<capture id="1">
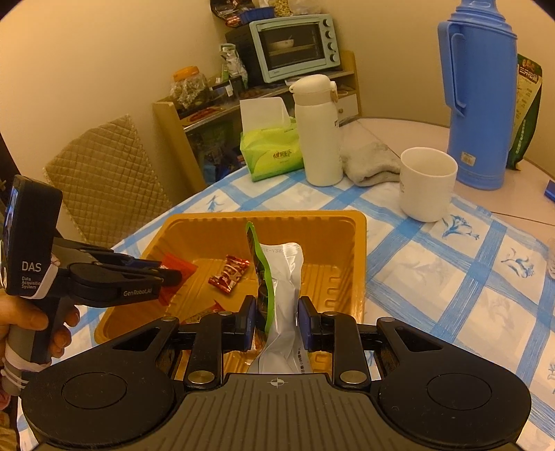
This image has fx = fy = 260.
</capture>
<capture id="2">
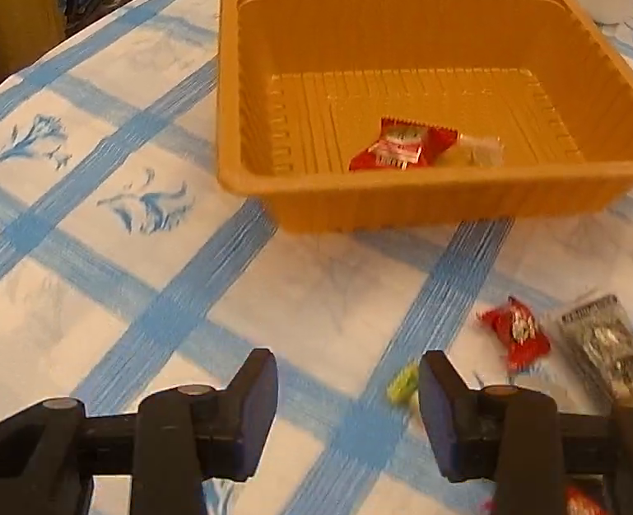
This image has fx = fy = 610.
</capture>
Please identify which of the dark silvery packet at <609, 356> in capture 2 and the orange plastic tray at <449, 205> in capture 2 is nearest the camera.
dark silvery packet

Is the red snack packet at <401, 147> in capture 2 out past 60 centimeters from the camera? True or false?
false

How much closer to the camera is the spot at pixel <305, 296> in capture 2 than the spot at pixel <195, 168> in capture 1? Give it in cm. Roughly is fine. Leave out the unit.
62

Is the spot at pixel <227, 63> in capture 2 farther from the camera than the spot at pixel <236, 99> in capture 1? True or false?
false

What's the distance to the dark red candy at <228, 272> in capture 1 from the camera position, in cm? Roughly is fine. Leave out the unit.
32

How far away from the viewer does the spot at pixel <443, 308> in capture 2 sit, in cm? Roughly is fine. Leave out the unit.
33

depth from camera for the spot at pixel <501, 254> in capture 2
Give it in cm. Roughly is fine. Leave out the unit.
35

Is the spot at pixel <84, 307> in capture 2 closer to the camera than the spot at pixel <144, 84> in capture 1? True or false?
true

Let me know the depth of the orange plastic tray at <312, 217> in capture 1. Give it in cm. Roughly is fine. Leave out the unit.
29

